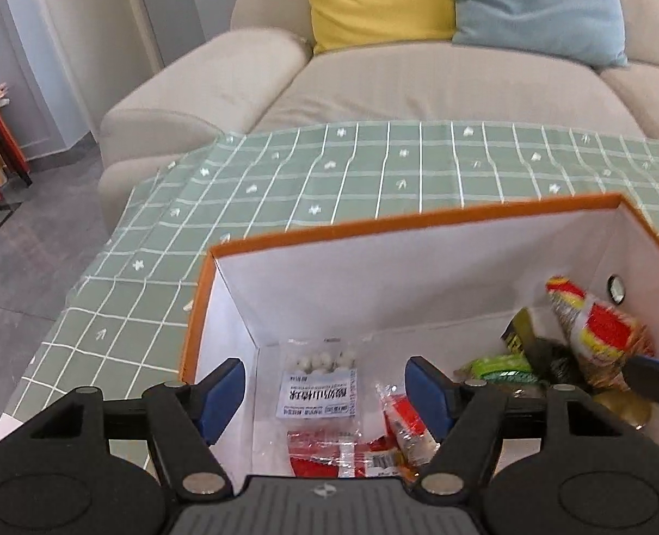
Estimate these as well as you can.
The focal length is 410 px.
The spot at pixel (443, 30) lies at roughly 34.0 in from the camera.
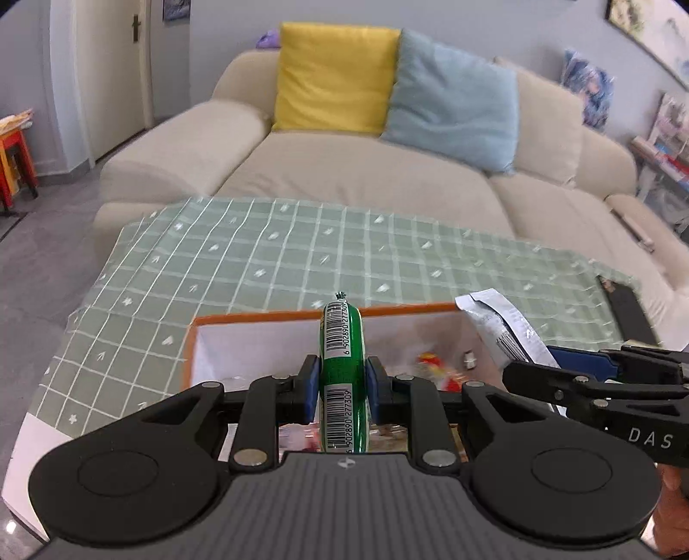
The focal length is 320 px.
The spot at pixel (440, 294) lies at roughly 19.7 in from the camera.
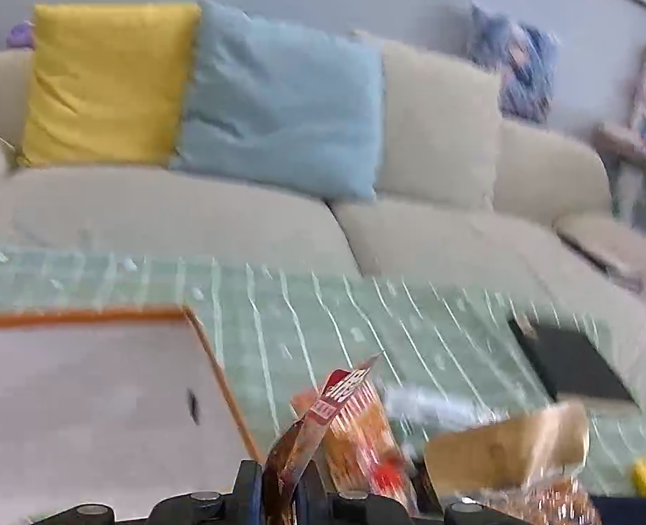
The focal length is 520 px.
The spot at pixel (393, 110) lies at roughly 47.6 in from the camera.
